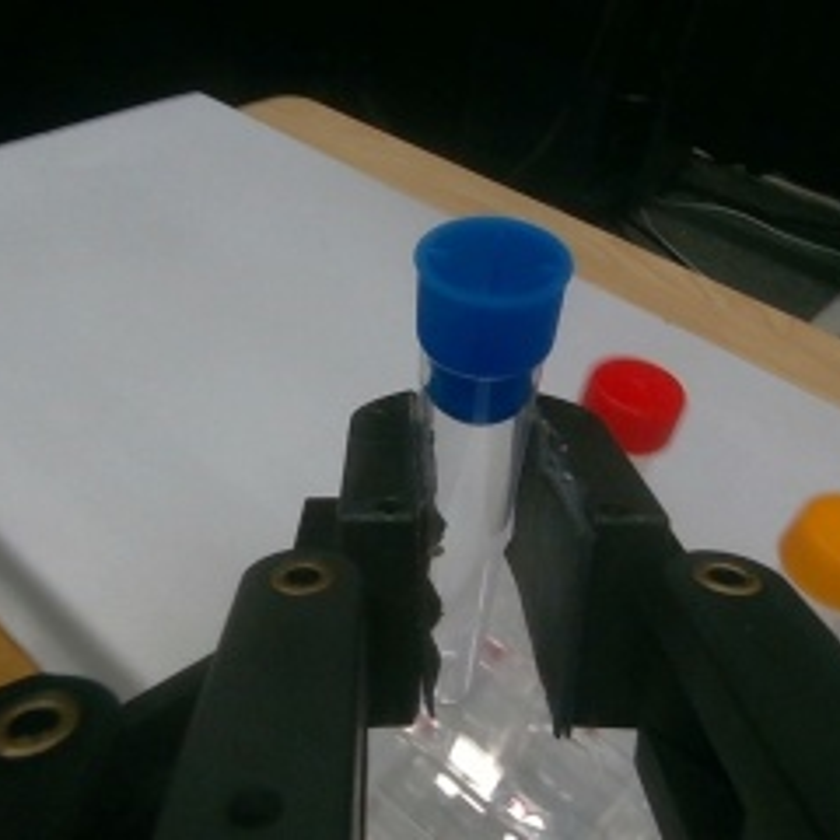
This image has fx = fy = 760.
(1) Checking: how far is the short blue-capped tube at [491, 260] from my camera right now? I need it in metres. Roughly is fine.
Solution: Around 0.07 m.
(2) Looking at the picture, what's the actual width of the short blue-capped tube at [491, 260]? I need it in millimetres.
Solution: 12 mm, roughly.
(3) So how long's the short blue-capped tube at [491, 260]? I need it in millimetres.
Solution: around 19 mm
